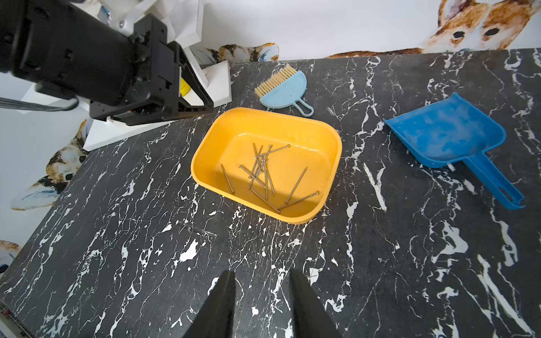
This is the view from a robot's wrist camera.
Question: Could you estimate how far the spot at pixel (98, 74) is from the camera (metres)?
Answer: Around 0.154 m.

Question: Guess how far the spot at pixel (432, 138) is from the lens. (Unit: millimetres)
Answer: Around 312 mm.

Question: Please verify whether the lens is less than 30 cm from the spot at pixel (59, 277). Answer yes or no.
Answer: No.

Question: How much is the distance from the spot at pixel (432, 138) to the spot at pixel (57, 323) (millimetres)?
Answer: Around 741 mm.

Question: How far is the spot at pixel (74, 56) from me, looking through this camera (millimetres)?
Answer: Around 139 mm.

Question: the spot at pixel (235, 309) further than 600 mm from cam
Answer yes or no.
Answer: No.

